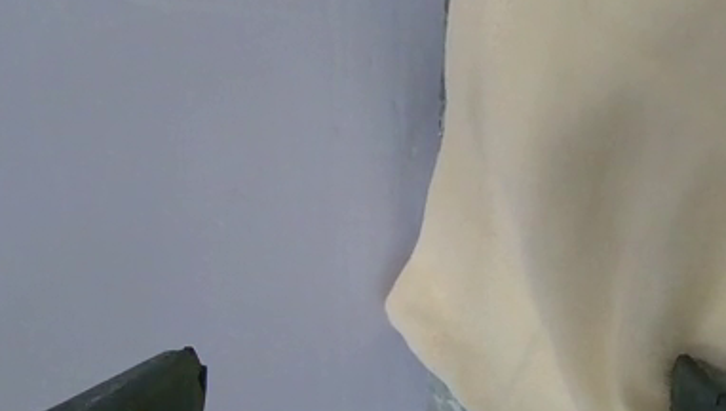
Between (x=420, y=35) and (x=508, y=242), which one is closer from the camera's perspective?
(x=508, y=242)

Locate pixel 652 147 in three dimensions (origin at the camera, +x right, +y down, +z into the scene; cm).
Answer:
(4.6, -0.9, 12.8)

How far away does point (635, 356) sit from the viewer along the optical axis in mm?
140

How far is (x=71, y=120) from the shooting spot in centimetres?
17.8

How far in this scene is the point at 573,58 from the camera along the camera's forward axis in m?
0.140

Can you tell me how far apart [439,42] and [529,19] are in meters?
0.052

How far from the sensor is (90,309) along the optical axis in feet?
0.652

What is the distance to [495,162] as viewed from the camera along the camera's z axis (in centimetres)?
16.7

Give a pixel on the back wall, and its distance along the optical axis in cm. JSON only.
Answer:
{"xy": [46, 101], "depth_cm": 17.5}

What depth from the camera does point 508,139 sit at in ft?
0.521

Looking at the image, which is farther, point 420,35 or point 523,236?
point 420,35

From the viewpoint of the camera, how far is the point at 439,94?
20.6 centimetres

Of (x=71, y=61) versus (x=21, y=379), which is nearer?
(x=71, y=61)

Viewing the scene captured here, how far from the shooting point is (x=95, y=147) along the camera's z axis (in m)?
0.183

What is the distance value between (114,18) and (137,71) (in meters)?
0.012

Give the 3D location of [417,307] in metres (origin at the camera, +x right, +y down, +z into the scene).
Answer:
(0.015, 0.027, 0.216)

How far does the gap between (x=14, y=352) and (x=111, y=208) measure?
41 millimetres

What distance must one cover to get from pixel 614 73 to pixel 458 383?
0.099m
